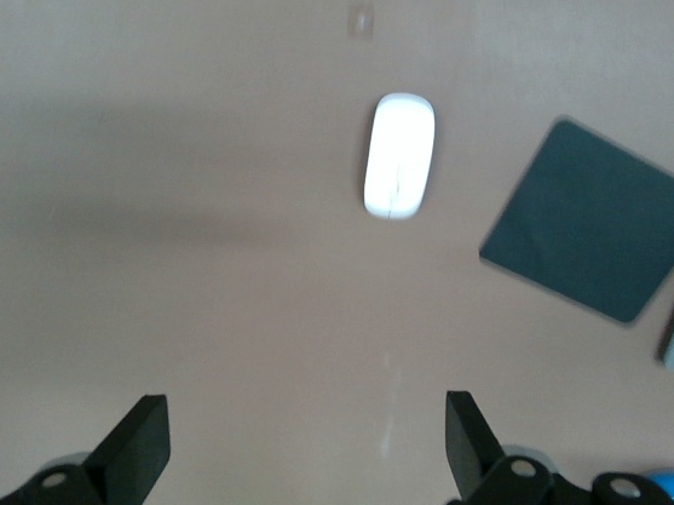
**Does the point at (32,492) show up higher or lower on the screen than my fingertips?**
lower

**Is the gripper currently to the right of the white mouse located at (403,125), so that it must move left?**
no

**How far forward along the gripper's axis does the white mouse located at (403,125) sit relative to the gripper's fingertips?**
277 millimetres

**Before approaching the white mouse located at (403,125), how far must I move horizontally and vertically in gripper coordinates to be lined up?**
69 millimetres right; 129 millimetres up

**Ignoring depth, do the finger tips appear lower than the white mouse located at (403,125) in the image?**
yes

